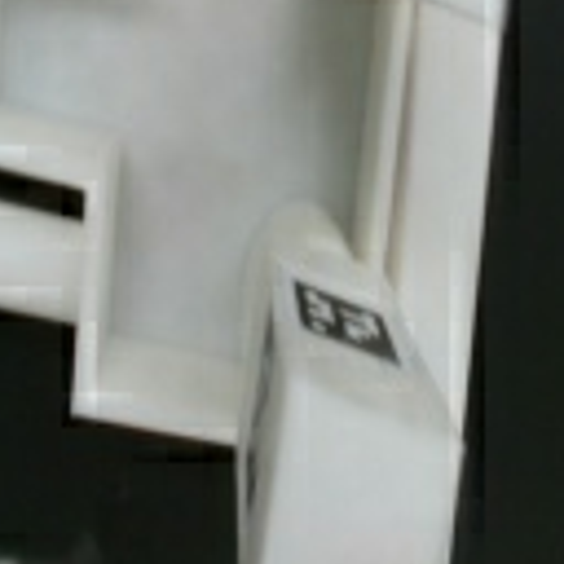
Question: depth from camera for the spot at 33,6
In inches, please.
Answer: I'd say 7.2 in.

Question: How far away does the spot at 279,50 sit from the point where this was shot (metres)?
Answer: I'd say 0.189 m.

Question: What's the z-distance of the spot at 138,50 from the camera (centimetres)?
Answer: Depth: 18.7 cm.

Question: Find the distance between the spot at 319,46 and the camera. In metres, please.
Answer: It's 0.189 m away.

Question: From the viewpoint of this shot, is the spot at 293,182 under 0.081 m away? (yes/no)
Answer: no

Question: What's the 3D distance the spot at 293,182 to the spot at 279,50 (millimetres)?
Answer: 21 mm or so.

